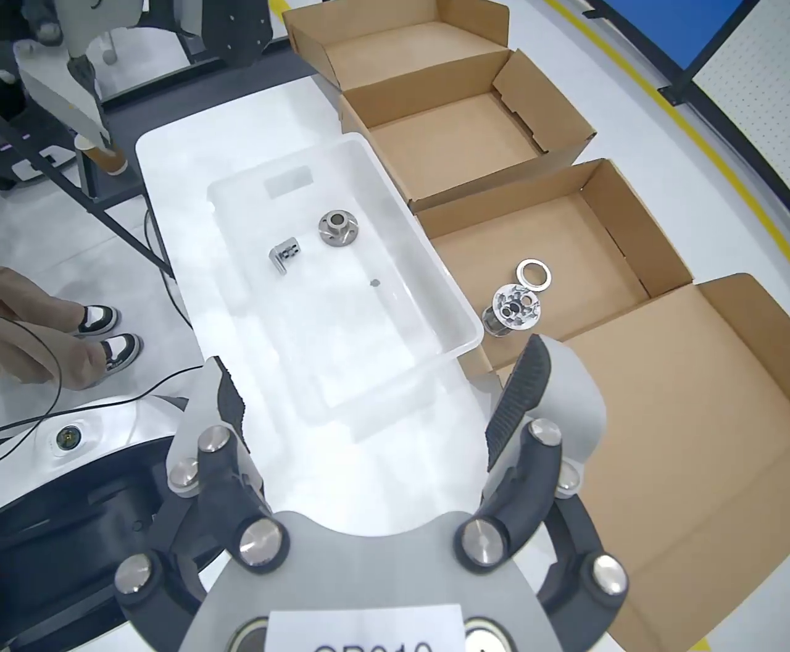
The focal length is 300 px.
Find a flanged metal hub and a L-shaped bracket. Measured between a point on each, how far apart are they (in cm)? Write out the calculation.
Flanged metal hub: at (337, 227), depth: about 40.2 cm
L-shaped bracket: at (283, 255), depth: about 39.9 cm
Offset across the image: about 8.2 cm
Depth offset = 40.2 - 39.9 = 0.3 cm
Straight-line distance = sqrt(offset across the image^2 + depth offset^2) = sqrt(8.2^2 + 0.3^2) = 8.2 cm
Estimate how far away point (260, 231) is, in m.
0.408
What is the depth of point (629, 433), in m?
0.279
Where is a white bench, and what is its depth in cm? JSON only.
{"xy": [174, 185], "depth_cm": 44.4}
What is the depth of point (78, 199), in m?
0.697
